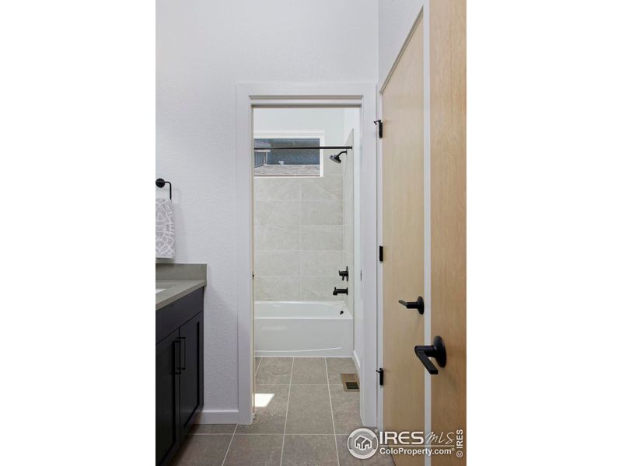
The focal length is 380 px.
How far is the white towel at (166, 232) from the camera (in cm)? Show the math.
Edge pixels: (165, 198), (165, 258)
True span ~ 34.8 cm
Apparent span = 258 - 198 = 60 px
Distance from the camera = focal length * true span / apparent span = 380 * 34.8 / 60 = 220.4 cm
